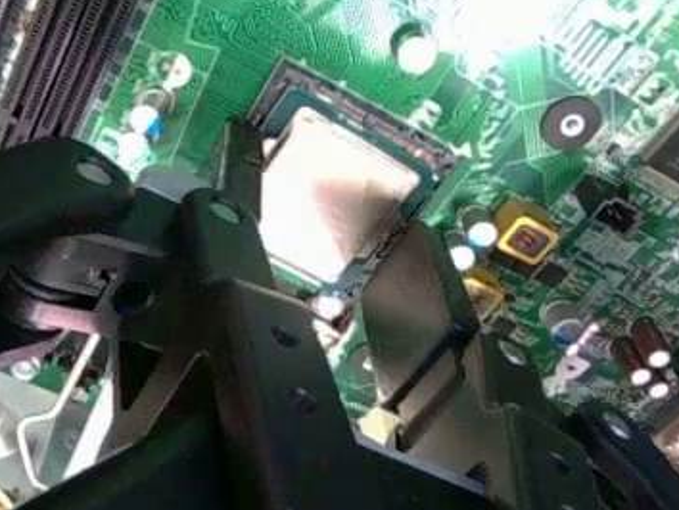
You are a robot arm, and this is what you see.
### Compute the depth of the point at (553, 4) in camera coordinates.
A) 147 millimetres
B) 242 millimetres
A) 147 millimetres

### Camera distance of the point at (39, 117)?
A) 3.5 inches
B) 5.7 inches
B) 5.7 inches

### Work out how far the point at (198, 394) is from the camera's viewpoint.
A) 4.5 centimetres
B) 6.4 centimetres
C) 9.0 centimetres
C) 9.0 centimetres

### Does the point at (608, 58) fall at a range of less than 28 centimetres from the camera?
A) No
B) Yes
B) Yes

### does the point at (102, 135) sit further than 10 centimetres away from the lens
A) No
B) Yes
B) Yes

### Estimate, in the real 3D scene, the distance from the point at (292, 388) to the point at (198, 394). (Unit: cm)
1.4 centimetres.

